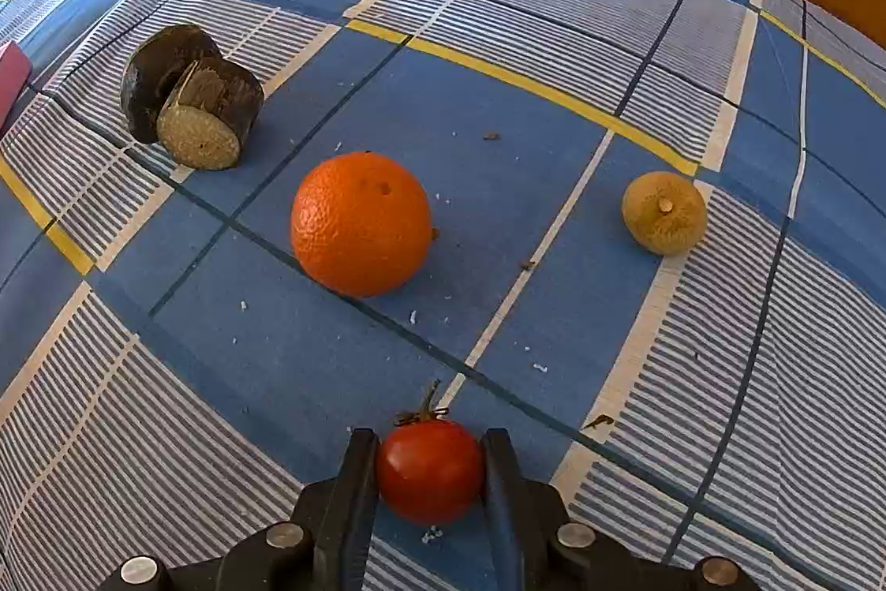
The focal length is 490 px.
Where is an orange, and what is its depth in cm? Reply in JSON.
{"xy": [361, 213], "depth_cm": 11.8}
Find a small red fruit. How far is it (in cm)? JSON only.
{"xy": [431, 458], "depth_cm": 10.6}
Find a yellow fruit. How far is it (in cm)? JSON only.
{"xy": [664, 209], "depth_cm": 12.7}
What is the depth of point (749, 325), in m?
0.131
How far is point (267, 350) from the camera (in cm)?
13.8
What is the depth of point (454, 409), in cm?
12.9
